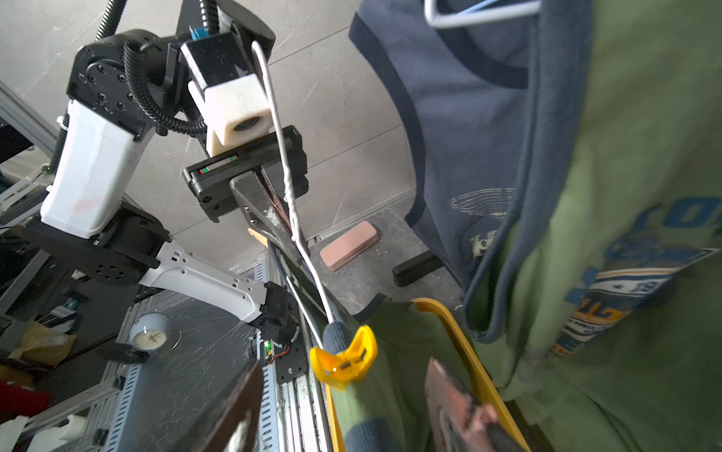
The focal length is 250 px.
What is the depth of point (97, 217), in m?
0.293
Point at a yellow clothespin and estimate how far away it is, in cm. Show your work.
Location: (337, 369)
Opposite edges: (315, 374), (377, 346)
Size in the image = sqrt((377 - 315)^2 + (374 - 346)^2) = 68 px
True size ≈ 3.0 cm
Distance = focal length * true size / size in the image = 250 * 3.0 / 68 = 11.0 cm
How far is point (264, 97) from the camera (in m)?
0.144
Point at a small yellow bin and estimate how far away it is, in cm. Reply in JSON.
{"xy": [482, 387], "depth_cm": 38.4}
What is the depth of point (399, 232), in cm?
69.9
